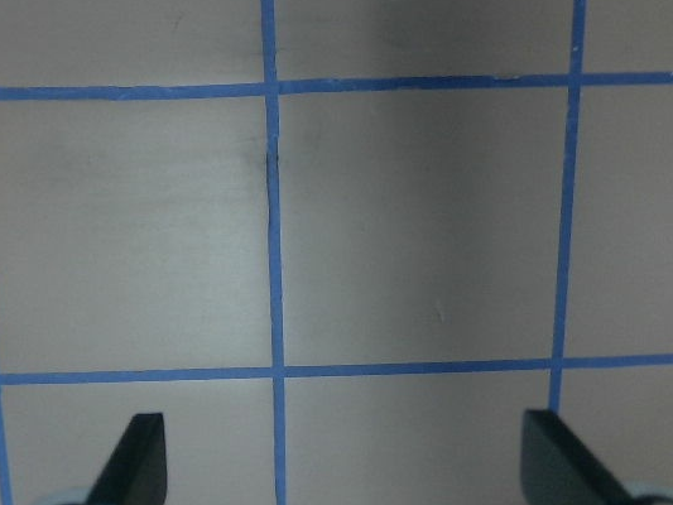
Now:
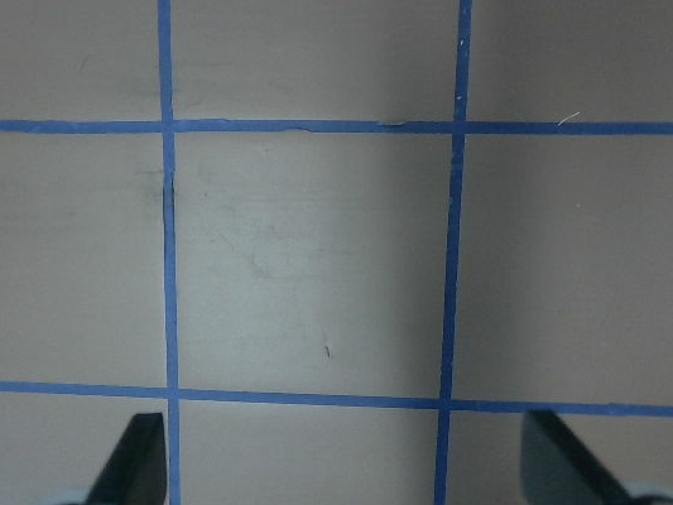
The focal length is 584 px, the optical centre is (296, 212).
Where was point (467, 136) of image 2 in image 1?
[583, 89]
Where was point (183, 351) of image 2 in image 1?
[289, 327]
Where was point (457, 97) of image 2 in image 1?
[573, 48]
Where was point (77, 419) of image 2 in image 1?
[175, 406]
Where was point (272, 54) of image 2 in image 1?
[382, 8]
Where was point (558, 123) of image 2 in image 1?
[672, 72]
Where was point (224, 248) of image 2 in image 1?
[331, 216]
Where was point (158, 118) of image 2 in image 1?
[261, 79]
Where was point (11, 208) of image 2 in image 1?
[98, 184]
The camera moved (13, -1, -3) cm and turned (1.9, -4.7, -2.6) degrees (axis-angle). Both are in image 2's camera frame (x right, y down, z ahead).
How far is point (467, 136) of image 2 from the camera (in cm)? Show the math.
Match in image 1: (583, 89)
Lens distortion: small
With the camera's turn undone = (583, 89) rotated by (-1.9, 4.7, 2.6) degrees = (648, 119)
Disparity in x = 648 - 467 = 181 px
Pixels from centre = 648 - 296 = 352 px
Depth = (focal length × move right - pixels from centre × move ahead) / disparity = (584 × 13 - 352 × (-3)) / 181 = (7592 - (-1056)) / 181 = 8648 / 181 = 47.8 cm
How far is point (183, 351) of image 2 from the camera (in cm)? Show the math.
Match in image 1: (289, 327)
Lens distortion: small
With the camera's turn undone = (289, 327) rotated by (-1.9, 4.7, 2.6) degrees = (331, 348)
Disparity in x = 331 - 183 = 148 px
Pixels from centre = 331 - 296 = 35 px
Depth = (focal length × move right - pixels from centre × move ahead) / disparity = (584 × 13 - 35 × (-3)) / 148 = (7592 - (-105)) / 148 = 7697 / 148 = 52.0 cm
